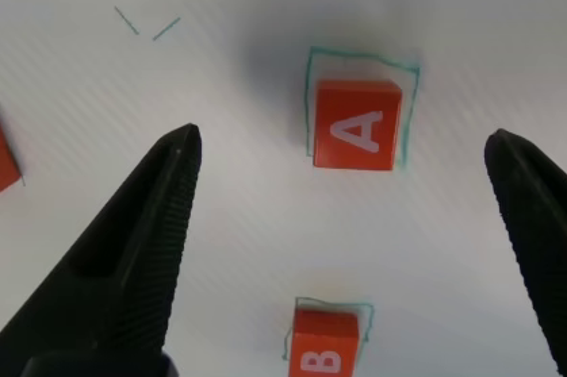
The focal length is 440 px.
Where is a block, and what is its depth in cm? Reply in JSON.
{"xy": [356, 123], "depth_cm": 15.2}
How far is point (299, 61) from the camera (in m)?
0.160
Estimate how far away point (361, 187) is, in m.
0.178
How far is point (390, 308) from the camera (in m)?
0.201
